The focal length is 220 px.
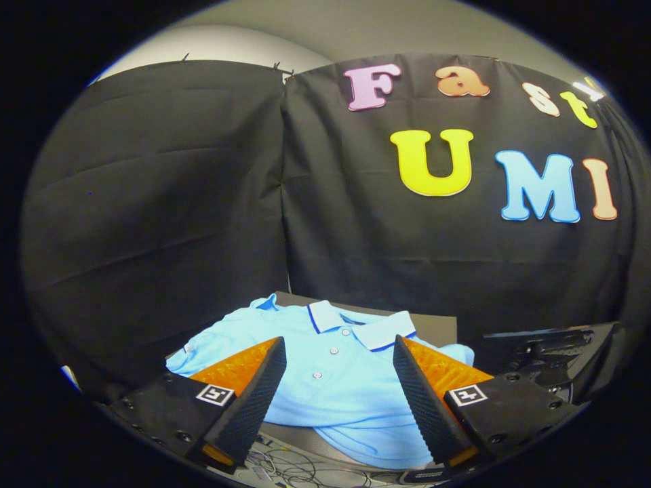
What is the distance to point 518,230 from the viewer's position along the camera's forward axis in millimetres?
575

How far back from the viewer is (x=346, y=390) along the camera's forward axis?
0.522 ft

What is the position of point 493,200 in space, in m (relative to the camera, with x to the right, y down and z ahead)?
(0.598, -0.192, 0.620)

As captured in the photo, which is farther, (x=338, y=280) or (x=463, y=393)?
(x=338, y=280)

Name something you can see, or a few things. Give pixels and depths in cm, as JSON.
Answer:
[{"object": "dark tabletop", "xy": [431, 327], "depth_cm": 29.6}]

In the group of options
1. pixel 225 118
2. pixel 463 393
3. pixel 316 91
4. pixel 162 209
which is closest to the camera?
pixel 463 393

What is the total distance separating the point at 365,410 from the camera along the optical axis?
0.434 feet

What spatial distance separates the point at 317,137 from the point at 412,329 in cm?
88.0

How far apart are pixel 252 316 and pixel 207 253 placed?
1.649 ft

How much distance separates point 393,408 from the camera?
0.131 m

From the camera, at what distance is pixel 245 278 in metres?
0.816

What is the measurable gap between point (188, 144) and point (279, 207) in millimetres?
478

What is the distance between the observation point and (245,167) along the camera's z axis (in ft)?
2.547

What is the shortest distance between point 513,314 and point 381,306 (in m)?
0.590

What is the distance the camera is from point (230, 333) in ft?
0.935

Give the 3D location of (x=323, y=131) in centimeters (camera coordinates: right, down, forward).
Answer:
(-2.1, -54.9, 83.0)

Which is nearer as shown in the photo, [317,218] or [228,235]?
[228,235]

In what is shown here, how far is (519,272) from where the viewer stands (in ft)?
1.926
